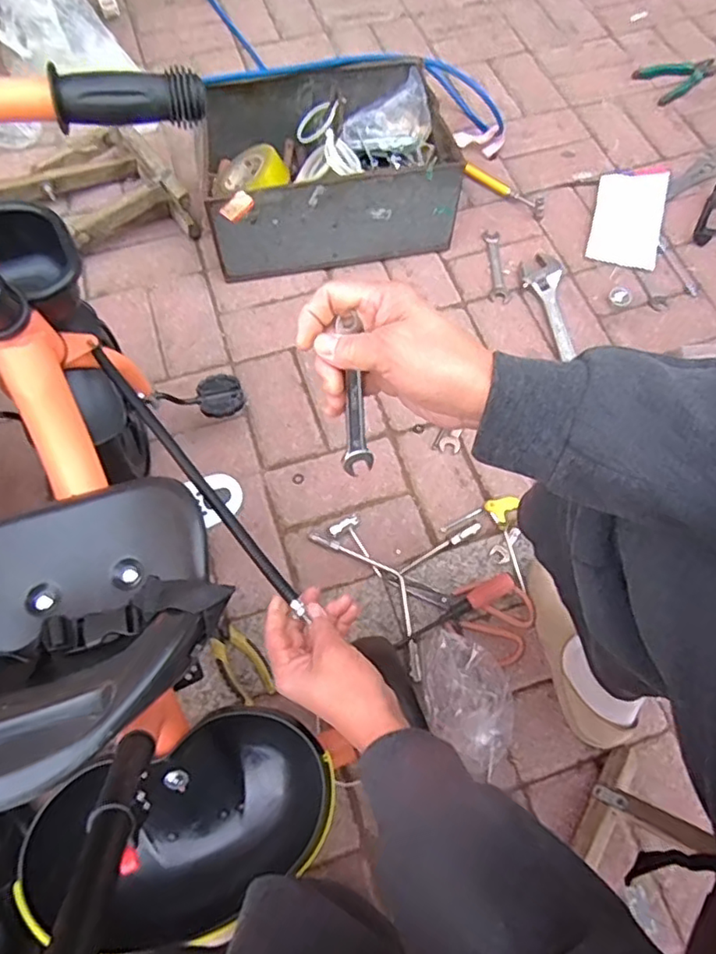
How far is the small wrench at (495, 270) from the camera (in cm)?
105.8
